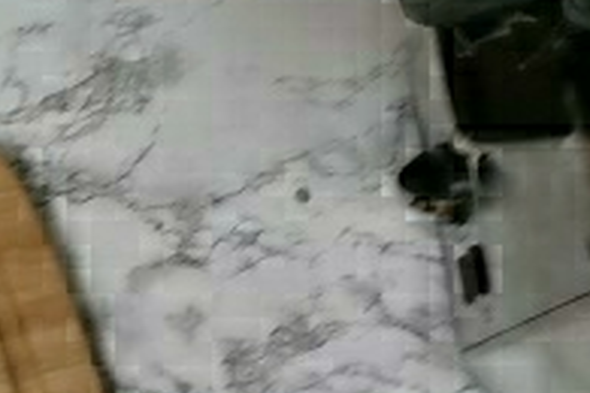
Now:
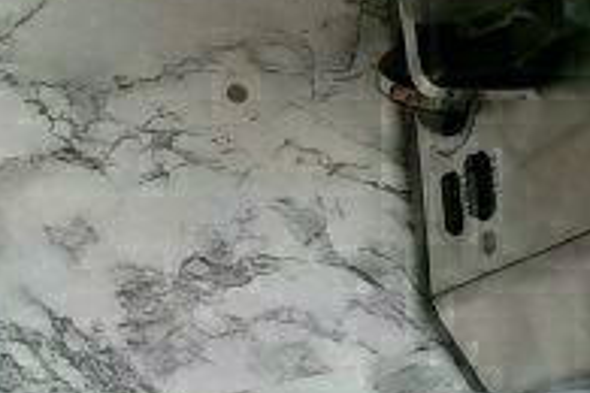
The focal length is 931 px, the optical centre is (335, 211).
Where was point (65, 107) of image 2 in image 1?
[173, 222]
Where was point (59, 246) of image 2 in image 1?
[178, 329]
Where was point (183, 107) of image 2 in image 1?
[262, 211]
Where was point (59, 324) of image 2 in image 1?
[182, 389]
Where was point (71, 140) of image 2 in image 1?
[180, 247]
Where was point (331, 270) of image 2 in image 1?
[388, 330]
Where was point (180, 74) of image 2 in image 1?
[257, 185]
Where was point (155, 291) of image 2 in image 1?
[251, 358]
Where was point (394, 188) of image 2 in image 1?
[435, 258]
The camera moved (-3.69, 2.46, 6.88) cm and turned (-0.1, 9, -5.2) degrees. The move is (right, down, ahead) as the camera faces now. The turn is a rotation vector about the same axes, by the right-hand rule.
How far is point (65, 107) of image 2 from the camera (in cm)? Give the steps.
Same point in image 1: (173, 222)
Lens distortion: small
With the camera's turn undone = (173, 222) rotated by (0.1, -9, 5.2) degrees = (17, 199)
Shift in y = 199 - 107 = 92 px
Pixels from centre = 199 - 211 = -12 px
Depth = (focal length × move down - pixels from centre × move ahead) / shift = (931 × 2.46 - (-12) × 6.88) / 92 = (2290.26 - (-82.56)) / 92 = 2372.82 / 92 = 25.8 cm
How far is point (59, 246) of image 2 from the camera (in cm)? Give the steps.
Same point in image 1: (178, 329)
Lens distortion: small
With the camera's turn undone = (178, 329) rotated by (0.1, -9, 5.2) degrees = (12, 310)
Shift in y = 310 - 246 = 64 px
Pixels from centre = 310 - 211 = 99 px
Depth = (focal length × move down - pixels from centre × move ahead) / shift = (931 × 2.46 - 99 × 6.88) / 64 = (2290.26 - 681.12) / 64 = 1609.14 / 64 = 25.1 cm
